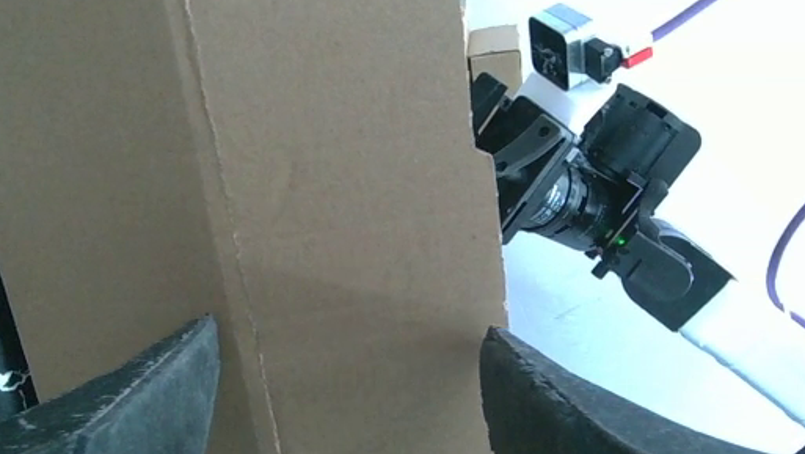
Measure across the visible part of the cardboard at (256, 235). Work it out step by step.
True size ≈ 11.9 cm
Edges: (6, 280), (495, 193)
Apparent size = √((495 - 6)² + (280 - 193)²) = 497 px
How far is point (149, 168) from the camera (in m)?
0.137
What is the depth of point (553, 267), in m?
0.823
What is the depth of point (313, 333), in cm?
14.6
